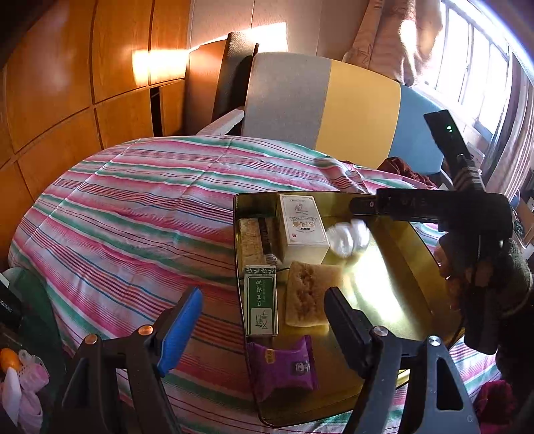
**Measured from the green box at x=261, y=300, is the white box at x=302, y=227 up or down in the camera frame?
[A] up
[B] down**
[A] up

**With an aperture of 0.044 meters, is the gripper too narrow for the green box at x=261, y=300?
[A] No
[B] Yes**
[A] No

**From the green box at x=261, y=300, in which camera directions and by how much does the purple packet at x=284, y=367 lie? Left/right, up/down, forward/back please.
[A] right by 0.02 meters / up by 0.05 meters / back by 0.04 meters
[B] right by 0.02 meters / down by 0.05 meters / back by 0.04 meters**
[B] right by 0.02 meters / down by 0.05 meters / back by 0.04 meters

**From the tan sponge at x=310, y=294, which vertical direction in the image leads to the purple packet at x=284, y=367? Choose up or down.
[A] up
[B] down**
[B] down

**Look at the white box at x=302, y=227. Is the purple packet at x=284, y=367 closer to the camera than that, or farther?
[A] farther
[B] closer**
[B] closer

